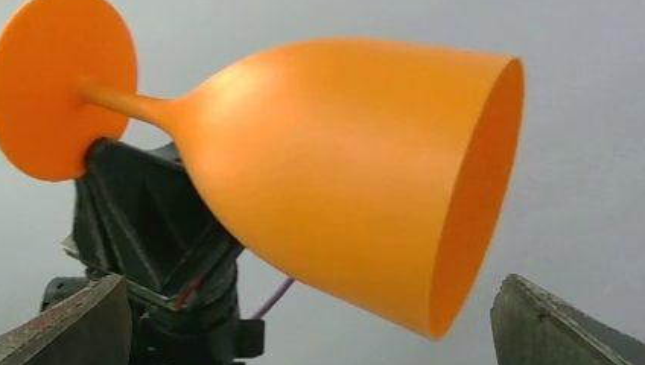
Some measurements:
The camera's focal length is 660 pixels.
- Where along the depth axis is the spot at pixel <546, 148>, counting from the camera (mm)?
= 703
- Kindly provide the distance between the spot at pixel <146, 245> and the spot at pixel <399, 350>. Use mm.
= 468
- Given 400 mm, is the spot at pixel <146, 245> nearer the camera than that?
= Yes.
